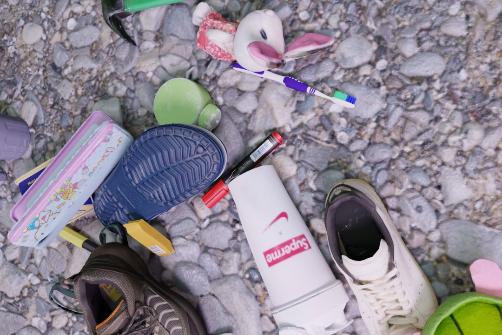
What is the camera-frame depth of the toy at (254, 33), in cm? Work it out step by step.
Edges: (194, 24), (334, 38)
Actual size across the line of sight ≈ 18.8 cm
Size in pixels = √((334 − 194)² + (38 − 24)²) = 141 px
Focal length ≈ 430 px
Distance = focal length × actual size / size in pixels = 430 × 18.8 / 141 = 57.3 cm
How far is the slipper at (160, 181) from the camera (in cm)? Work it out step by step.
Edges: (94, 212), (221, 141)
Actual size across the line of sight ≈ 20.8 cm
Size in pixels = √((221 − 94)² + (212 − 141)²) = 145 px
Distance = focal length × actual size / size in pixels = 430 × 20.8 / 145 = 61.7 cm
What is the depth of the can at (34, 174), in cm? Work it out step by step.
Edges: (31, 169), (82, 217)
Actual size across the line of sight ≈ 11.4 cm
Size in pixels = √((82 − 31)² + (217 − 169)²) = 70 px
Distance = focal length × actual size / size in pixels = 430 × 11.4 / 70 = 70.0 cm
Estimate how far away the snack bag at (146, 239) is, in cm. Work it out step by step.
Edges: (128, 222), (171, 253)
Actual size across the line of sight ≈ 7.6 cm
Size in pixels = √((171 − 128)² + (253 − 222)²) = 53 px
Distance = focal length × actual size / size in pixels = 430 × 7.6 / 53 = 61.7 cm
